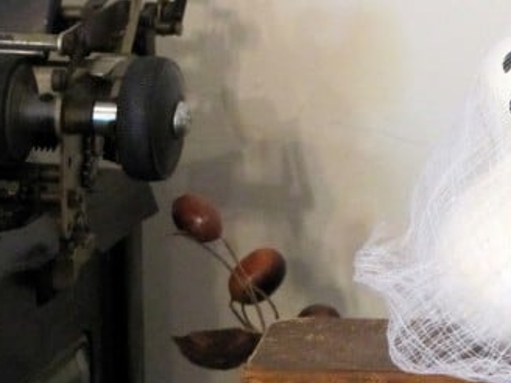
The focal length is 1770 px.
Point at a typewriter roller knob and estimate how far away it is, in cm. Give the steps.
Pixel: (150, 119)
Opposite edges: (147, 179), (155, 56)
Size in the image = √((155 − 147)² + (179 − 56)²) = 123 px
Physical size ≈ 5.0 cm
Depth = focal length × physical size ÷ size in the image = 1770 × 5.0 ÷ 123 = 72.0 cm
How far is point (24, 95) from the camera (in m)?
0.690
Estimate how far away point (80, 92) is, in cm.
70.7
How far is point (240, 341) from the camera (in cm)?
78.3
